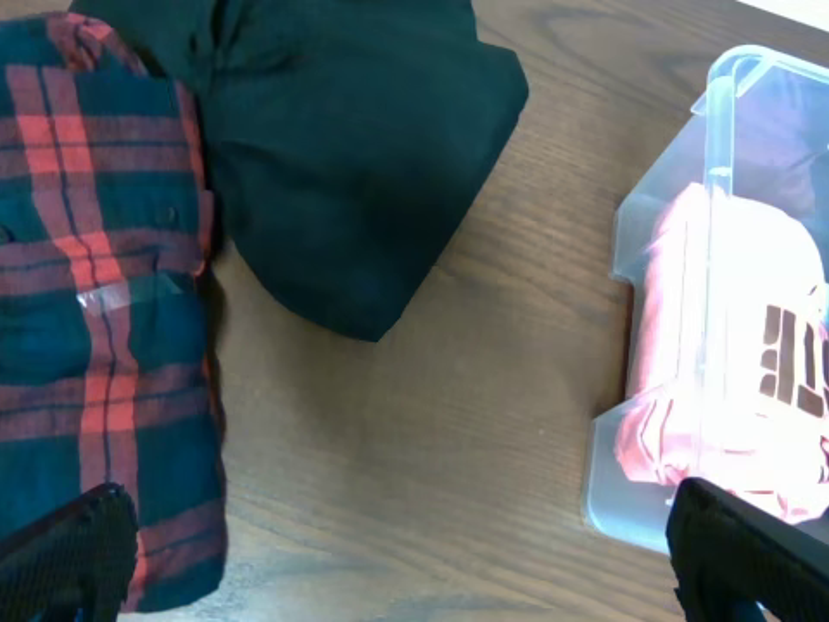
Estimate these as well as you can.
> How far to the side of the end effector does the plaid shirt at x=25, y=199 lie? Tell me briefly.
Approximately 17.6 centimeters left.
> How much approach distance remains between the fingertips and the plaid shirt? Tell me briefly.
19.4 centimeters more.
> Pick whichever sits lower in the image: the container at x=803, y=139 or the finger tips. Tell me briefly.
In the image, the finger tips appear lower than the container at x=803, y=139.
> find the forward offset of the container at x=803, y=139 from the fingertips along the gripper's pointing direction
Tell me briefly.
26.5 centimeters or so.
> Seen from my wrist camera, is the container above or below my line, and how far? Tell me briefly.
2.1 centimeters up in the tool frame.
